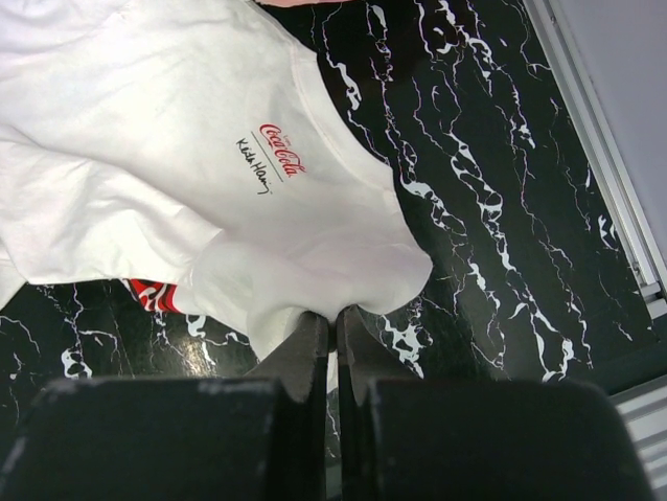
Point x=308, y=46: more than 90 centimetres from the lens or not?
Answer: no
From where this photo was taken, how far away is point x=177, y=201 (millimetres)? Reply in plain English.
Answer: Looking through the camera, point x=177, y=201 is about 390 millimetres away.
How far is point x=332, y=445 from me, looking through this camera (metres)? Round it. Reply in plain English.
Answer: Point x=332, y=445 has a depth from the camera of 0.10 metres.
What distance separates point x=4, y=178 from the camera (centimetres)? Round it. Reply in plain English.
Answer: The range from the camera to point x=4, y=178 is 39 centimetres.
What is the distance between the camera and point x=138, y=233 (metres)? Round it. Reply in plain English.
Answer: From where the picture was taken, point x=138, y=233 is about 0.37 metres away.
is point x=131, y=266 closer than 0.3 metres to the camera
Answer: no
